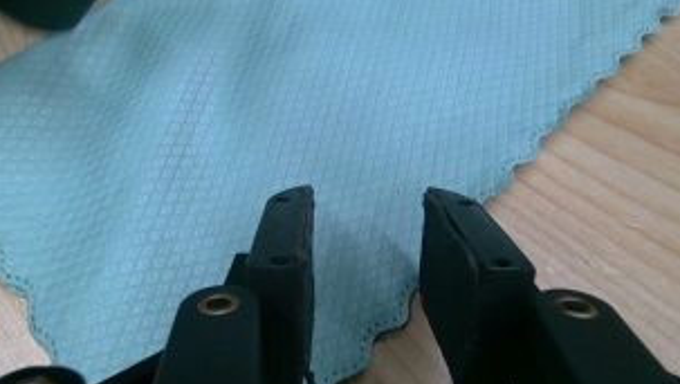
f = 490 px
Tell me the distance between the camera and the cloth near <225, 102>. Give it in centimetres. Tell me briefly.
Roughly 13.4 cm from the viewpoint.

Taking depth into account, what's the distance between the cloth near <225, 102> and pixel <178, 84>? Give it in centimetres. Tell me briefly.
roughly 1.5 cm

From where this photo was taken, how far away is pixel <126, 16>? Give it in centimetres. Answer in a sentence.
Pixel <126, 16> sits about 14.3 cm away.

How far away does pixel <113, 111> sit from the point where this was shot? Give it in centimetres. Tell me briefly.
Maybe 13.0 cm.

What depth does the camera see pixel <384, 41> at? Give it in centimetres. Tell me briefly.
14.8 cm or so.

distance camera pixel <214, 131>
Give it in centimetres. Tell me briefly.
Estimated at 13.0 cm.

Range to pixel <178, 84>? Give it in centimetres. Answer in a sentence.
I'd estimate 13.6 cm.

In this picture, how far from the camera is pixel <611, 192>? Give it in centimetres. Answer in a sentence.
Its depth is about 12.8 cm.

